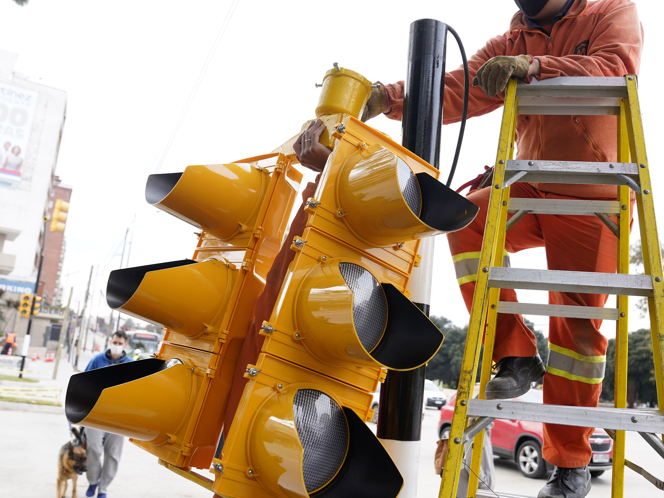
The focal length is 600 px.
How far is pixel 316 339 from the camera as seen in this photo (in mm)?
2035

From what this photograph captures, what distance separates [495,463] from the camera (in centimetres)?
1432

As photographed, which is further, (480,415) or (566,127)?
(566,127)

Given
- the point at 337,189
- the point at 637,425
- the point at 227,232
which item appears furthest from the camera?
the point at 227,232

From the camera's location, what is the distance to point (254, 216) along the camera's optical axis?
268 centimetres

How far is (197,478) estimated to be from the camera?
91.5 inches

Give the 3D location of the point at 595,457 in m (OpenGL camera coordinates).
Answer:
(5.33, -4.21, -11.86)

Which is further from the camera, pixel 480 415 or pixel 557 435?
pixel 557 435

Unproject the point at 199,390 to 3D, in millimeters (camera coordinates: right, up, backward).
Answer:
(-511, -548, -2405)

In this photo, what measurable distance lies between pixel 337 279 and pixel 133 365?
106 cm

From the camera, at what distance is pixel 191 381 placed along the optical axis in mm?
2403

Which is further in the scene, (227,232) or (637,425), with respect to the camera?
(227,232)

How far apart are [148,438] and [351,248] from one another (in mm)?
1033

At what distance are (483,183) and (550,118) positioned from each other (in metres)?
0.47

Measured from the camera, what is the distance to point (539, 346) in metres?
10.6

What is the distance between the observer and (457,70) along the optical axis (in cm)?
333

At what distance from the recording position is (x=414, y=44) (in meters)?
3.10

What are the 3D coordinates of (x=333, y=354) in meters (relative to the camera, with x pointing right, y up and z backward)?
(0.01, -0.35, -2.03)

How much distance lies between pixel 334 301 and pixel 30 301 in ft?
108

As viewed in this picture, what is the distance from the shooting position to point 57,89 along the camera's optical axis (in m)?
72.0

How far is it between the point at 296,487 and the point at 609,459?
464 inches

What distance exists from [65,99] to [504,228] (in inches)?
3093

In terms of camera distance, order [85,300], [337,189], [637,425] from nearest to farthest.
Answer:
[637,425]
[337,189]
[85,300]
